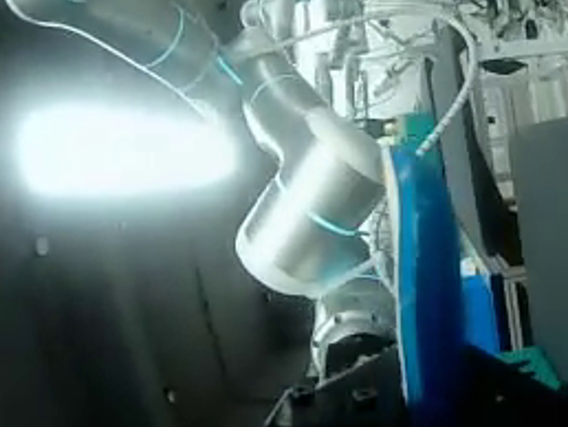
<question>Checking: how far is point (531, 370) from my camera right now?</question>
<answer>56.1 centimeters</answer>
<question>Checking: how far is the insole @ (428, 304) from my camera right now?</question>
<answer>8.4 centimeters</answer>
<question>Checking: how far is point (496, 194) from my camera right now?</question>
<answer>118.1 centimeters</answer>
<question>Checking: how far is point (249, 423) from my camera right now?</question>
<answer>328.3 centimeters</answer>
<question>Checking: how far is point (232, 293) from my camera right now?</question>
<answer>345.2 centimeters</answer>
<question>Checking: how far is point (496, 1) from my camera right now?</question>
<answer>250.6 centimeters</answer>
